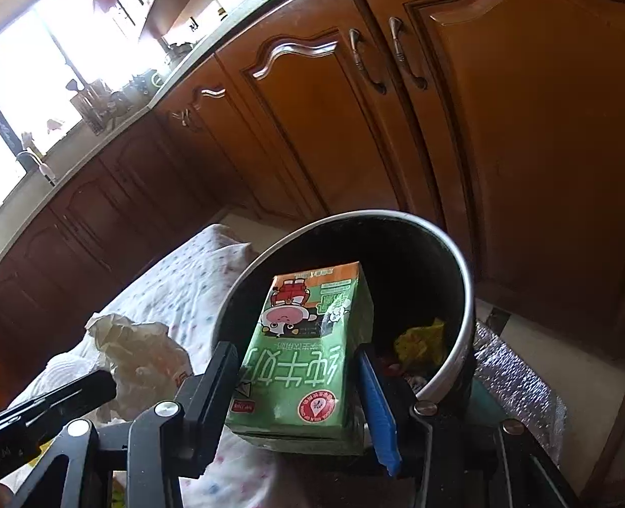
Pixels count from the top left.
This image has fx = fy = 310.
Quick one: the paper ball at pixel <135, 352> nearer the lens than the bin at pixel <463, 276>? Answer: yes
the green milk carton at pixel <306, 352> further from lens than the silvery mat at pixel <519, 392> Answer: no
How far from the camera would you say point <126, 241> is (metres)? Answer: I'd estimate 1.389 metres.
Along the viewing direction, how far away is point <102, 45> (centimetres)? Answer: 142.8 centimetres.
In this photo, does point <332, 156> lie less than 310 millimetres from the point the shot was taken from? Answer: no
